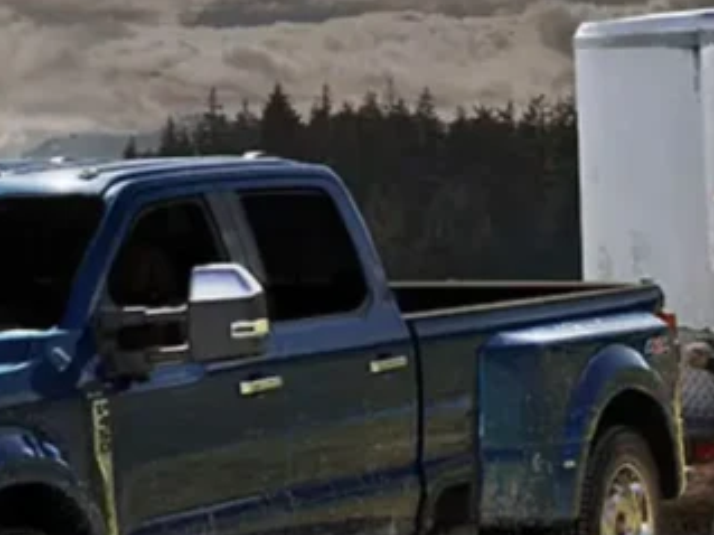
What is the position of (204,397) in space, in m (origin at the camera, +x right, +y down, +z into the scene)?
(-0.60, 0.51, 10.60)

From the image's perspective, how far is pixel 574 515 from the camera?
12.7 meters

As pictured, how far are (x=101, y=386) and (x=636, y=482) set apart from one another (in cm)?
402

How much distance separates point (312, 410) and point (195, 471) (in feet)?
2.51

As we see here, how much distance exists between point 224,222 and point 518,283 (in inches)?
146

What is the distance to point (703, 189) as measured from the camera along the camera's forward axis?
56.3 feet

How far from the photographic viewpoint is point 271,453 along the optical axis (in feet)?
35.9

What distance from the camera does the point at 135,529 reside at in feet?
33.6

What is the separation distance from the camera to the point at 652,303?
1387 cm

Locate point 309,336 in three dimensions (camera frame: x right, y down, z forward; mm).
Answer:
(-195, 288, 11194)

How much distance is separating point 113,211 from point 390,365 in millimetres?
1615

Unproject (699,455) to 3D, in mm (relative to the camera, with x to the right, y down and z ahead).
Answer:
(2164, 1192, 17175)

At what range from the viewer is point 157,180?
430 inches

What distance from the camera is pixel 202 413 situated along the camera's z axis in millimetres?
10592

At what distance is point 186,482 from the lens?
10.5 metres

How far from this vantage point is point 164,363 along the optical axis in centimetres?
1048
